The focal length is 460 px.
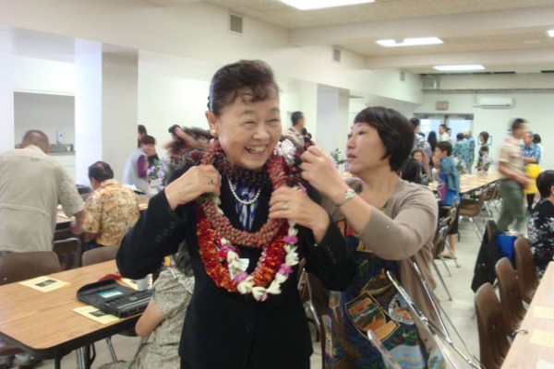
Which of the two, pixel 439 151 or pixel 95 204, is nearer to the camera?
pixel 95 204

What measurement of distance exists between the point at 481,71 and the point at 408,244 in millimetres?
14075

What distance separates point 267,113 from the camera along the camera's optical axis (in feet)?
3.62

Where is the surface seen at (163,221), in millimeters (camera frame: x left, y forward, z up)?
(262, 1075, -87)

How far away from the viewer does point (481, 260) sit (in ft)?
12.9

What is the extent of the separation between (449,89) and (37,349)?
15.1 m

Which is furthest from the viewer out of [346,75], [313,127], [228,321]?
[313,127]

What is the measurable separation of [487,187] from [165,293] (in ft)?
25.0

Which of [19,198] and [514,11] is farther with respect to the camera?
[514,11]

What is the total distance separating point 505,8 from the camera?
6.18m

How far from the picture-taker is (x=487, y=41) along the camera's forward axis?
8.53 m

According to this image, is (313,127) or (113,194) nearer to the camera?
(113,194)

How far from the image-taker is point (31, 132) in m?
4.08

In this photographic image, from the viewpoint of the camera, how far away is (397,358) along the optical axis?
140cm

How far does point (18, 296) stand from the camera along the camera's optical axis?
2.33 meters

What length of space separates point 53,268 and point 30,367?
67cm

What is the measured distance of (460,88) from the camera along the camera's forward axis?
48.1ft

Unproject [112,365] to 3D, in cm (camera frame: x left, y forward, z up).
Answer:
(85, 240, -94)

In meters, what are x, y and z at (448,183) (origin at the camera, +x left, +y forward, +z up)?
(-2.34, 6.36, 0.02)

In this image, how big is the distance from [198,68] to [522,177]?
476 centimetres

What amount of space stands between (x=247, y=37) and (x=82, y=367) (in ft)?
18.3

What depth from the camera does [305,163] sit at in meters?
1.12

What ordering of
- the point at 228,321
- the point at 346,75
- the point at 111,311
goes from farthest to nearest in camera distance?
the point at 346,75 → the point at 111,311 → the point at 228,321
